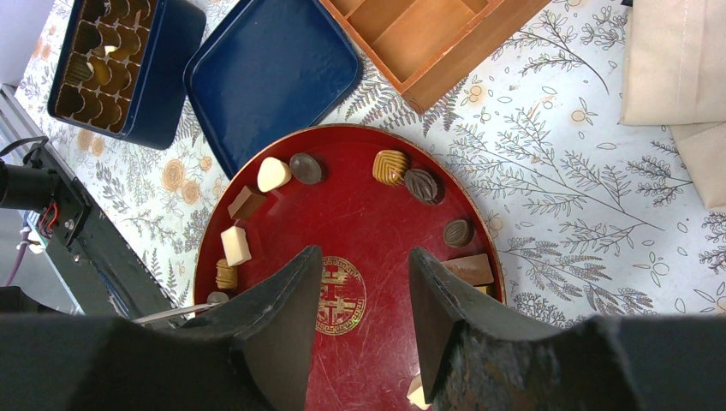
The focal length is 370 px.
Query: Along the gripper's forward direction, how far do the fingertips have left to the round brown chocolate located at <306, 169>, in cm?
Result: 16.4 centimetres
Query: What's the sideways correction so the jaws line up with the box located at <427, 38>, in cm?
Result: Right 5.3 centimetres
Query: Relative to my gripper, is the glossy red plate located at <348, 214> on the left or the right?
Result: Left
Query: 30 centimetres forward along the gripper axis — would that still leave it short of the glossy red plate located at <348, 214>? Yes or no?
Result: No
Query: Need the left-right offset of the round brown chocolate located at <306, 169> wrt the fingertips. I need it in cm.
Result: Left 5.5 centimetres
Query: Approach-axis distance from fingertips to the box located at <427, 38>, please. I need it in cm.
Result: 23.5 centimetres
